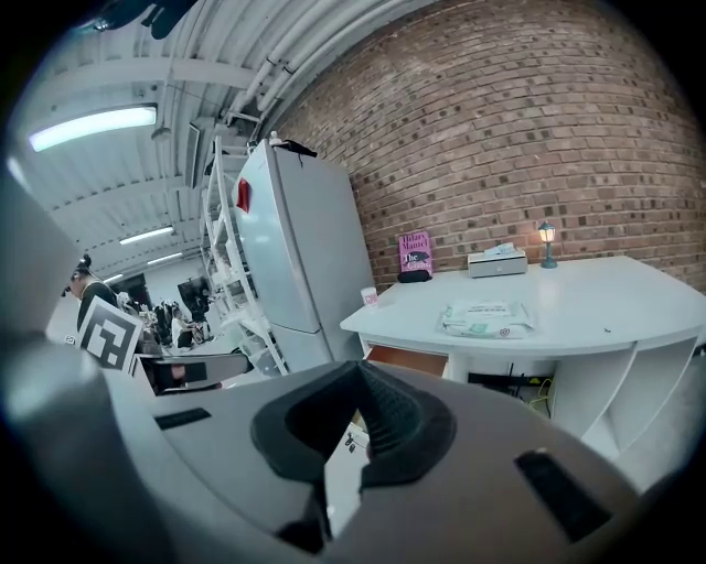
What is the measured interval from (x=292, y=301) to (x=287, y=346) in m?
0.40

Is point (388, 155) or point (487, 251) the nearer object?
point (487, 251)

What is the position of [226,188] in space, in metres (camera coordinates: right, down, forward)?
(-0.878, -0.619, 0.876)

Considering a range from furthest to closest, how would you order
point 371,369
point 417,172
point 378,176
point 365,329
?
point 378,176 > point 417,172 > point 365,329 > point 371,369

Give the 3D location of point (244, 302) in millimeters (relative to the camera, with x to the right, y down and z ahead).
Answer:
(-1222, 238, 1608)

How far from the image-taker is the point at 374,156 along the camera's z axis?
871 mm

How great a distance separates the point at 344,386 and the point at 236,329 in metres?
2.15

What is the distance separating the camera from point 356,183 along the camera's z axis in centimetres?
99.8

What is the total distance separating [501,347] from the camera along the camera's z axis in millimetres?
254

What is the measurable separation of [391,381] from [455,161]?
96.5cm

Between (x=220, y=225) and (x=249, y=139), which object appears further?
(x=249, y=139)

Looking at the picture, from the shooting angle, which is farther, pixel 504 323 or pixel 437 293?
pixel 437 293

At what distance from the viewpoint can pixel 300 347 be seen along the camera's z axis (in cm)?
79.7

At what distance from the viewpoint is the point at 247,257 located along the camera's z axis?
867 millimetres

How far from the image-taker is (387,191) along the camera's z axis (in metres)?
0.90

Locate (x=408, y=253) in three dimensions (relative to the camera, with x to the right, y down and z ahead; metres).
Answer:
(0.279, -0.144, 0.878)

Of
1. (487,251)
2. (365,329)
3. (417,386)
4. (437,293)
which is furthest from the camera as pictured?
(487,251)

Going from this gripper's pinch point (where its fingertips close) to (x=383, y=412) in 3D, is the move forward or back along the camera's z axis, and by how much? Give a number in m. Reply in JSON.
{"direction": "back", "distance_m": 0.031}

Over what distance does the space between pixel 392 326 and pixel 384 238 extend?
67.6cm

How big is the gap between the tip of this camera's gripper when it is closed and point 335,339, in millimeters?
704

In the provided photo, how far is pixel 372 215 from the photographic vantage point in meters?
1.01

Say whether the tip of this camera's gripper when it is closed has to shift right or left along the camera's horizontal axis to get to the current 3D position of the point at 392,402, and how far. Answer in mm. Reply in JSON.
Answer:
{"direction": "right", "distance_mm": 24}

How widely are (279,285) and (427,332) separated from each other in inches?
24.63

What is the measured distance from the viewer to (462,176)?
65.0 cm

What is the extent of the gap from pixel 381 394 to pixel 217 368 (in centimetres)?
17.1

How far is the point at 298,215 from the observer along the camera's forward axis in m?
0.65

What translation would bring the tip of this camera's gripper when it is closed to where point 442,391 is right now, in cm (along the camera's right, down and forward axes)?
(4.7, -0.1, -4.2)
